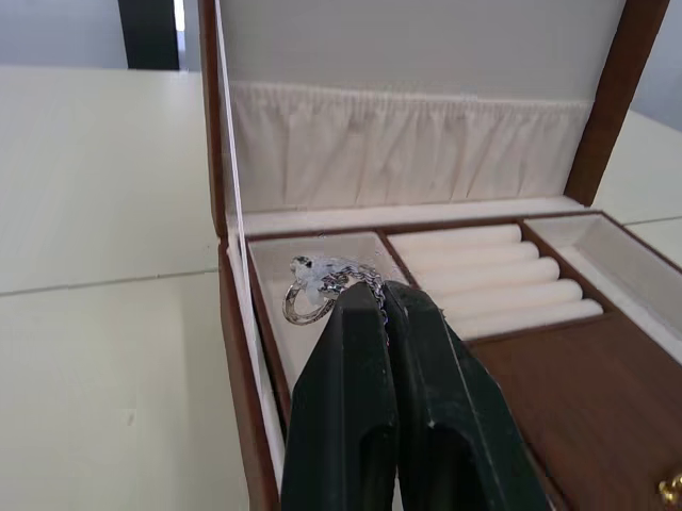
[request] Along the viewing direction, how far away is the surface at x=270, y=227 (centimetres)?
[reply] 19.5 cm from the camera.
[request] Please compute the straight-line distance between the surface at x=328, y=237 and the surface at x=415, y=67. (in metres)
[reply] Around 0.093 m.
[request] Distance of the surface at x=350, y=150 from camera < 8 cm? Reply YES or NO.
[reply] NO
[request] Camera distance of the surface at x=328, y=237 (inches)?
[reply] Close to 7.3 in.
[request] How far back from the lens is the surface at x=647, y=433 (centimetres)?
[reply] That's 12.6 cm.
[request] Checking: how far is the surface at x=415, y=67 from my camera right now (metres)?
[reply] That's 0.201 m.
